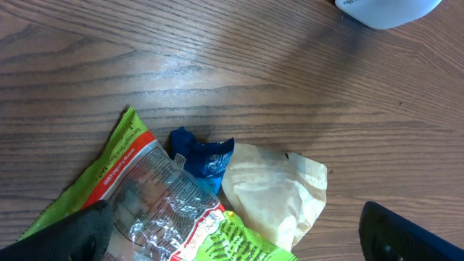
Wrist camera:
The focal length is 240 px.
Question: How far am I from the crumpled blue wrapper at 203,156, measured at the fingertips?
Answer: About 9.0 centimetres from the crumpled blue wrapper at 203,156.

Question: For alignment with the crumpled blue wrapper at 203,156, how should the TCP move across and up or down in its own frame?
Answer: In the gripper's own frame, pointing the fingers straight at the crumpled blue wrapper at 203,156 calls for a shift of 2.2 centimetres to the left and 2.6 centimetres down.

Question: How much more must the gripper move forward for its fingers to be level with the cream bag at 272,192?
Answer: The cream bag at 272,192: 9.0 centimetres.

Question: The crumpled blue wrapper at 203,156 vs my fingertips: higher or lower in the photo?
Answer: In the photo, the crumpled blue wrapper at 203,156 appears higher than the fingertips.

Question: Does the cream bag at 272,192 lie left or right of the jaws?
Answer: Hmm, right.

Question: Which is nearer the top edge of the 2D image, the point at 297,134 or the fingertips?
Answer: The point at 297,134 is nearer the top of the 2D image than the fingertips.

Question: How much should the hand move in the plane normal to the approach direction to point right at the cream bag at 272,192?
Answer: To center the cream bag at 272,192 on the tool axis, the gripper moves 3.5 centimetres to the right and 6.6 centimetres down.

